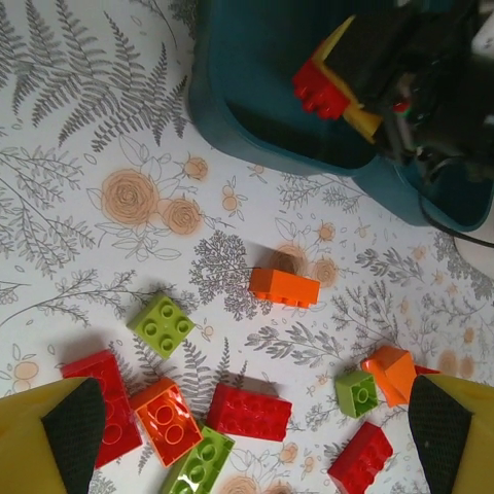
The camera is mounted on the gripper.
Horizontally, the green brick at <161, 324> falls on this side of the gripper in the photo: left
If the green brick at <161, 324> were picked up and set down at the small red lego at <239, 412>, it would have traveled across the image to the right.
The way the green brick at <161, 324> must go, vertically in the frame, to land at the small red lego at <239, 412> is down.
